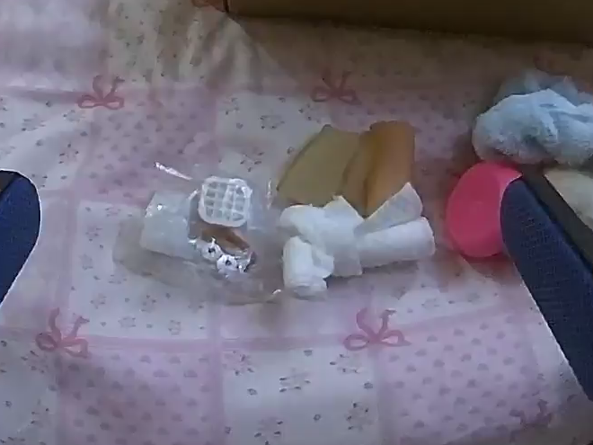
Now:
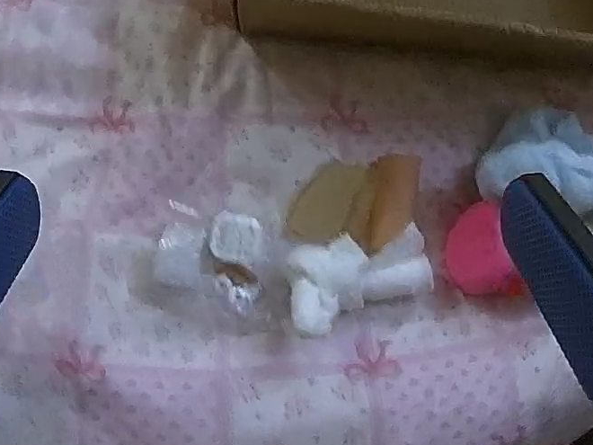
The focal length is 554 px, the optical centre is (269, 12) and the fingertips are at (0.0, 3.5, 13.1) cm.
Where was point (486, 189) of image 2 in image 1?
[483, 146]
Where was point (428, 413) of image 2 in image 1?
[439, 387]
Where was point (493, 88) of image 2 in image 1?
[486, 58]
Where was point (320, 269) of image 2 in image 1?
[313, 227]
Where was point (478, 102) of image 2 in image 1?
[472, 72]
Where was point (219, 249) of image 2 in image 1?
[207, 213]
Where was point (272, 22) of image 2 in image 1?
out of view
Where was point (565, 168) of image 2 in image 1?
[561, 116]
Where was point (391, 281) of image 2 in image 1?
[389, 244]
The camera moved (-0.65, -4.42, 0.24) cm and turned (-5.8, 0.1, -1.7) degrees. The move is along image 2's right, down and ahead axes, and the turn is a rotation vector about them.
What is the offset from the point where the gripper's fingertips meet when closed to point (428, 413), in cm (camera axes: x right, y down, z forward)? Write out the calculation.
Match in image 1: (439, 387)
Lens distortion: too large to triangulate
Depth: about 19.4 cm
Right of the camera: about 7.1 cm
Down from the camera: about 18.0 cm
Offset = (right, down, depth) - fingertips = (7.1, 18.0, 19.4) - (0.0, 3.5, 13.1) = (7.1, 14.5, 6.3) cm
Between the fingers? no
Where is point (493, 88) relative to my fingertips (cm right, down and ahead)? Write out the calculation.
Match in image 1: (486, 58)
Lens distortion: large, but it has little effect on this depth
Corrected for the turn = (486, 58) rotated by (5.8, -0.1, 1.7) degrees = (483, 8)
Disparity in y = 8 - 88 = -80 px
Pixels from centre = 8 - 12 = -4 px
Depth = (focal length * move down - pixels from centre * move ahead) / disparity = (554 * (-4.42) - (-4) * 0.24) / (-80) = (-2448.68 - (-0.96)) / (-80) = -2447.72 / (-80) = 30.6 cm
Right of the camera: about 13.2 cm
Down from the camera: about 4.5 cm
Offset = (right, down, depth) - fingertips = (13.2, 4.5, 30.6) - (0.0, 3.5, 13.1) = (13.2, 1.0, 17.5) cm
Between the fingers? no
